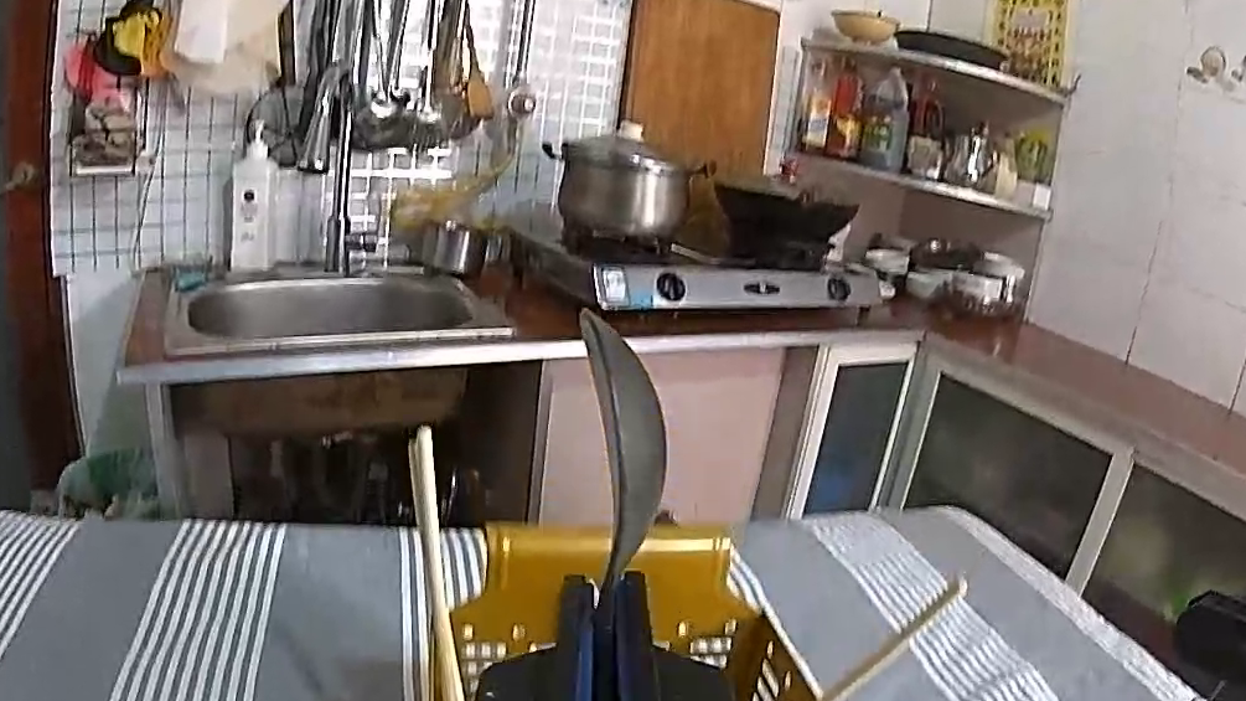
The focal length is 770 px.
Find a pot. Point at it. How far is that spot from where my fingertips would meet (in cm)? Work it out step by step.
Where the fingertips would meet: at (598, 611), depth ≈ 13.1 cm
Pot: at (618, 189), depth ≈ 130.1 cm
Forward = object depth - fingertip depth = 130.1 - 13.1 = 117.0 cm
Right of the fingertips ≈ 3.2 cm
Down from the fingertips ≈ -42.4 cm
Distance = sqrt(forward^2 + right^2 + down^2) = sqrt(117.0^2 + 3.2^2 + (-42.4)^2) = 124.5 cm
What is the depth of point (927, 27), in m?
2.014
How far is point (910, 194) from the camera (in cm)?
217.0
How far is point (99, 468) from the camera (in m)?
1.257
